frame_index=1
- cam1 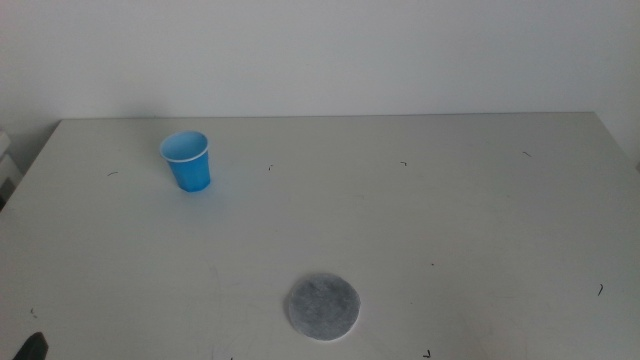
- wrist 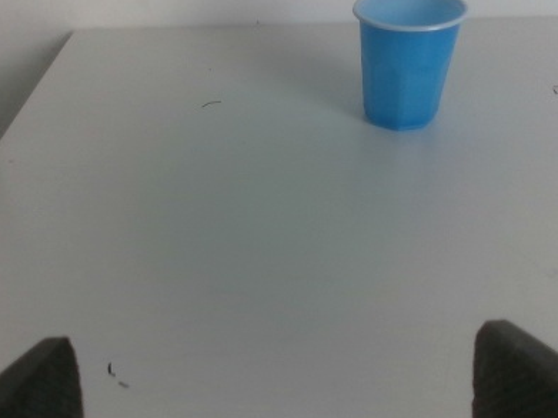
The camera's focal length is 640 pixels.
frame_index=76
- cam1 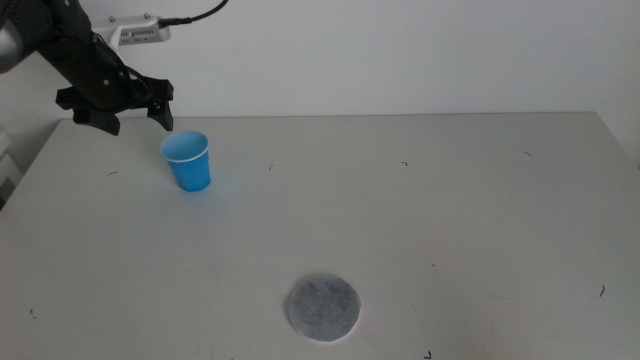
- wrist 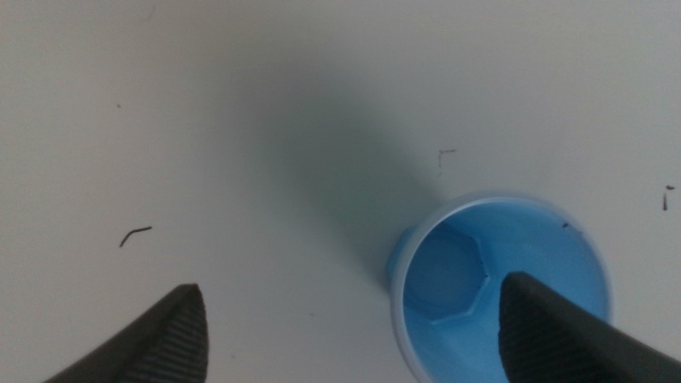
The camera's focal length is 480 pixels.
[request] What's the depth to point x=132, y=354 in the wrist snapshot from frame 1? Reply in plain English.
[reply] About 29.5 centimeters from the camera.
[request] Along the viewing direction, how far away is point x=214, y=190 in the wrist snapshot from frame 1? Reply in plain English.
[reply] It's roughly 40.1 centimeters from the lens.
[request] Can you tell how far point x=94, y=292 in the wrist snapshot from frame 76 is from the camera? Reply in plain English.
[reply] 21.5 centimeters or so.
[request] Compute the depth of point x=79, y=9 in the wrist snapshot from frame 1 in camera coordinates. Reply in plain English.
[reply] It's 62.8 centimeters away.
